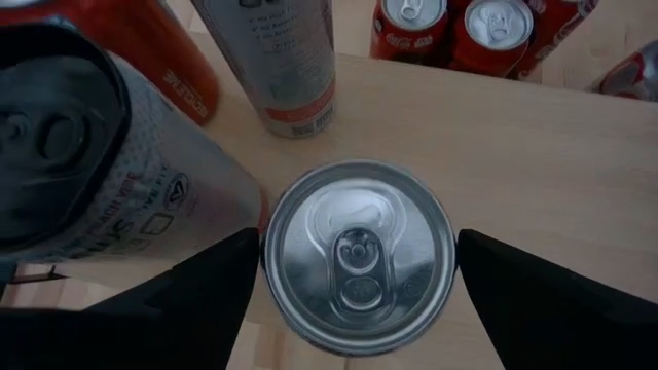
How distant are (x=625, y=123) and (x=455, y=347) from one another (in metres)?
0.192

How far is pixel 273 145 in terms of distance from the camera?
9.29 inches

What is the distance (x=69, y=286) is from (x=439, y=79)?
16.96 inches

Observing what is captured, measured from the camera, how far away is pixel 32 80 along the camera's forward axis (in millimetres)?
75

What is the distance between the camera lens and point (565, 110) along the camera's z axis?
0.230 metres

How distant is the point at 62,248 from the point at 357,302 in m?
0.074

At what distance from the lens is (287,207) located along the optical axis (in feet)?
0.353

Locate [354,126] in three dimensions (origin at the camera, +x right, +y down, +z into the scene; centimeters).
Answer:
(1.6, -4.3, 23.7)

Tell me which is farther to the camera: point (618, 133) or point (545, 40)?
point (545, 40)

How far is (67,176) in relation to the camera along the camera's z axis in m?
0.070

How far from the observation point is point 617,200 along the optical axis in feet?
0.711

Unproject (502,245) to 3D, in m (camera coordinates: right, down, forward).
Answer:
(0.048, 0.016, 0.092)

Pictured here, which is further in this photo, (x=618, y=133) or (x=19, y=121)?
(x=618, y=133)

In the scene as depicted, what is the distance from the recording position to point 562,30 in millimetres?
291

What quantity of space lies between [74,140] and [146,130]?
1.4cm

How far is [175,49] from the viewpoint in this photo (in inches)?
7.00

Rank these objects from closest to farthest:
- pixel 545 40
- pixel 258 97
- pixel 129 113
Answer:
1. pixel 129 113
2. pixel 258 97
3. pixel 545 40
